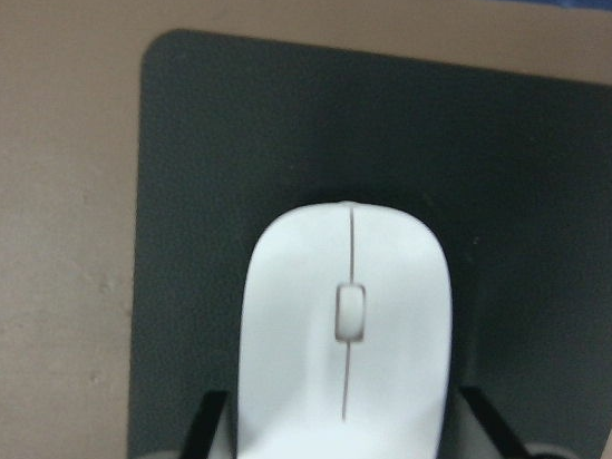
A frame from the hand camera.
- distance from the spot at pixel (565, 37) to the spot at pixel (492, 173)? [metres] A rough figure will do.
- The 3D distance between the spot at pixel (565, 37) and the spot at pixel (492, 173) comes to 0.04 metres.
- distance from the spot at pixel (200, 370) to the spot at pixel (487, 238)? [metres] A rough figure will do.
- The 3D distance between the spot at pixel (200, 370) and the spot at pixel (487, 238) comes to 0.10 metres.
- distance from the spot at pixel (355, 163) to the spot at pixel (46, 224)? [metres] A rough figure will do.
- The 3D distance between the spot at pixel (355, 163) and the spot at pixel (46, 224) comes to 0.09 metres.
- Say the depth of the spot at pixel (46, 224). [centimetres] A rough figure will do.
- Relative to the camera, the spot at pixel (46, 224) sits at a depth of 15 centimetres.
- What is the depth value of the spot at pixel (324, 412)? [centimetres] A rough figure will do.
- The estimated depth of the spot at pixel (324, 412) from the camera is 15 centimetres.
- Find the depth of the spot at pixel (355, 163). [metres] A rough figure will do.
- Relative to the camera, the spot at pixel (355, 163) sits at a depth of 0.15 metres.
